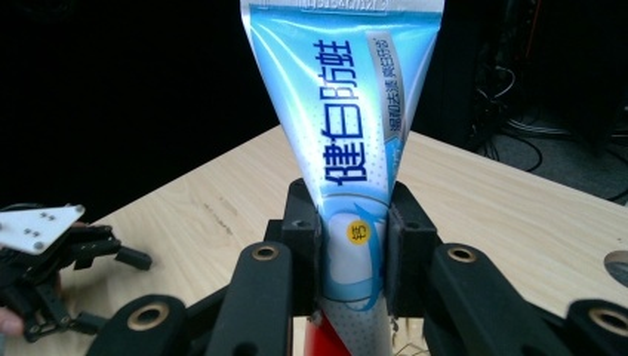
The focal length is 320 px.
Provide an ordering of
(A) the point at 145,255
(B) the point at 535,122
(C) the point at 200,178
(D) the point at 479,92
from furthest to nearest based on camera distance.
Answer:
(B) the point at 535,122 > (D) the point at 479,92 > (C) the point at 200,178 > (A) the point at 145,255

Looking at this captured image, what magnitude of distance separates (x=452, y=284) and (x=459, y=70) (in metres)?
1.36

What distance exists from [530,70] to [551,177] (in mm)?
511

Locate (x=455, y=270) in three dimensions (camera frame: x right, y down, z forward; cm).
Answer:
(2.9, 1.9, 6.5)

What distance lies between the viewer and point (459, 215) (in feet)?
1.25

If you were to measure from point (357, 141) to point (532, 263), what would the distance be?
325 millimetres

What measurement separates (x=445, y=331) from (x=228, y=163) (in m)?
0.53

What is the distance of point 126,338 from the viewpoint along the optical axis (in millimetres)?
51

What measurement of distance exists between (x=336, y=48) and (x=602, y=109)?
4.950 feet

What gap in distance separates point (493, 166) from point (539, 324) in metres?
0.44

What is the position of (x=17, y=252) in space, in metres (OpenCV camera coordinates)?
(-0.282, 0.072, 0.305)

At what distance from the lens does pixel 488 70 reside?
131.7 centimetres

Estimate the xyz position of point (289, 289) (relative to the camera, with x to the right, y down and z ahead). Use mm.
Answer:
(-4, 21, 60)

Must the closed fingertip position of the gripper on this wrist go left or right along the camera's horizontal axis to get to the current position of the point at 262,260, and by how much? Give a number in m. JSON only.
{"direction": "left", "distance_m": 0.020}

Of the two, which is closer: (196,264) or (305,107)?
(305,107)

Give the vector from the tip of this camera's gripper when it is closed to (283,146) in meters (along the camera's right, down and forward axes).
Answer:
(-0.062, -0.063, 0.461)

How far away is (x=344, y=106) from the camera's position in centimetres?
8.7

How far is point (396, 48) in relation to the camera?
0.09m

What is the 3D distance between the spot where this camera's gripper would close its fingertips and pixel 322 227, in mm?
30

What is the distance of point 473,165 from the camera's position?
1.462 ft

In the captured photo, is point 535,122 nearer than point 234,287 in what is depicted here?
No

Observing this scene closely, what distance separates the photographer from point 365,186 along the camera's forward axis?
0.09 meters

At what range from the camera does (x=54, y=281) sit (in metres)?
0.33

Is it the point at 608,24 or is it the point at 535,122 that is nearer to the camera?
the point at 608,24

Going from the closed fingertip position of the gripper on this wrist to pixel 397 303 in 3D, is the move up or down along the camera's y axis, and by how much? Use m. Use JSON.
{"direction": "down", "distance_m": 0.024}

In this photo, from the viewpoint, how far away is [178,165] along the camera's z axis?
0.71m

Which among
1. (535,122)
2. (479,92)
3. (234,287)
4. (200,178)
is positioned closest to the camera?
(234,287)
